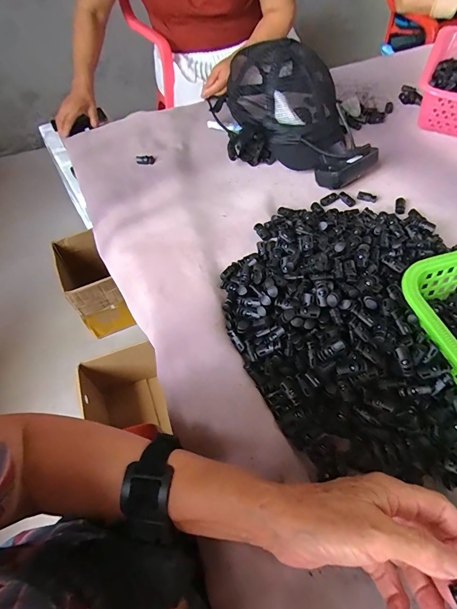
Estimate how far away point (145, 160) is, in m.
0.536
